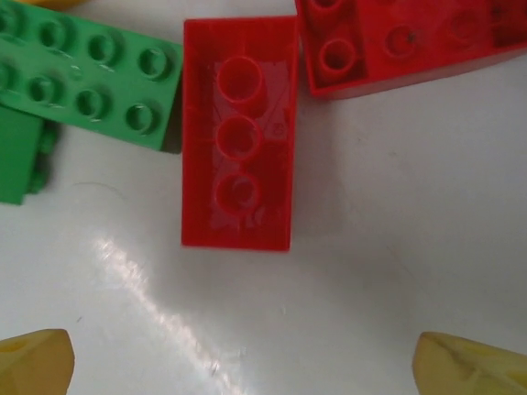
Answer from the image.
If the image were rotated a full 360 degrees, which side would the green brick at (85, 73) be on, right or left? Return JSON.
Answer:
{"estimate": "left"}
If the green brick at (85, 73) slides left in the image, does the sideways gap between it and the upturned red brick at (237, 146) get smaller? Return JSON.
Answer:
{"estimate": "no"}
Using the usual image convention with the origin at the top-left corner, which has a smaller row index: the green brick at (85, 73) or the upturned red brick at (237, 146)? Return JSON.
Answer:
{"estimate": "the green brick"}
